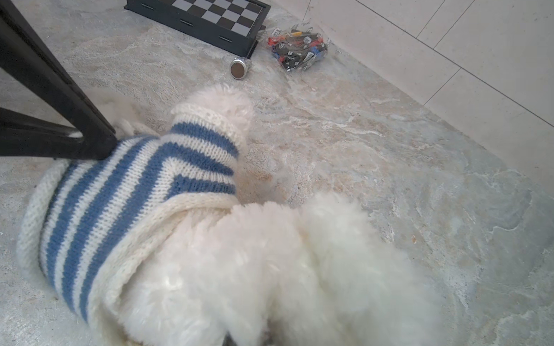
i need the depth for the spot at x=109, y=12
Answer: 41.1 centimeters.
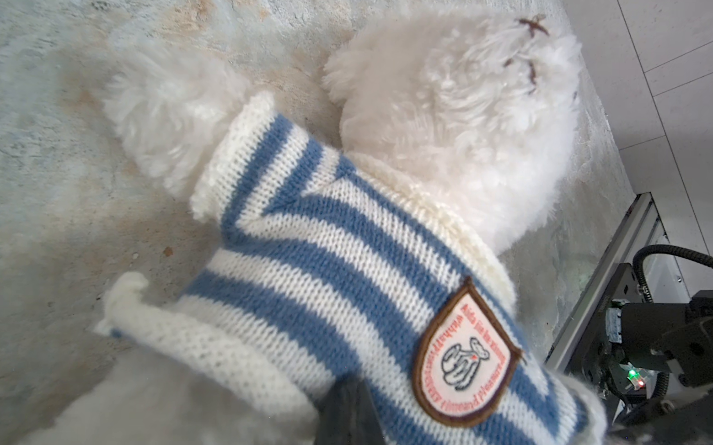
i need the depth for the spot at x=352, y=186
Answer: 10.4 centimeters.
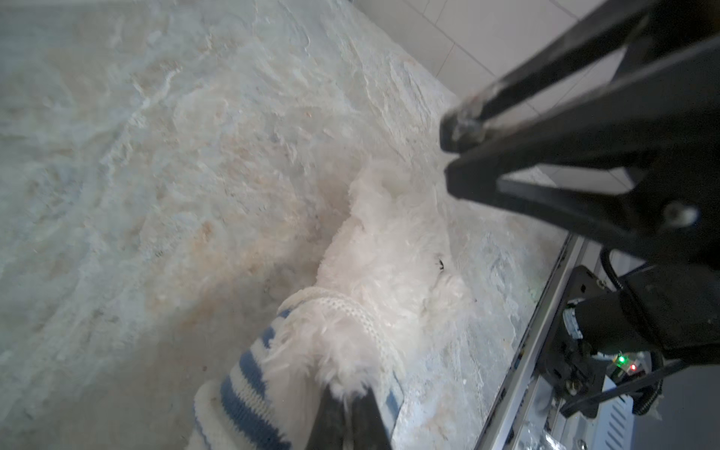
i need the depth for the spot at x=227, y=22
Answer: 42.5 centimeters.
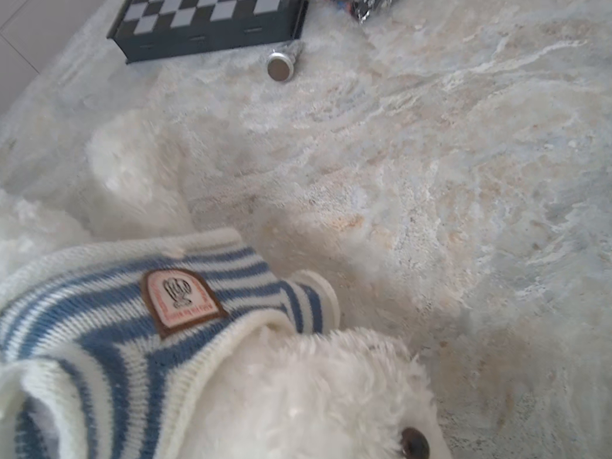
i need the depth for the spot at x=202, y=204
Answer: 39.3 centimeters.
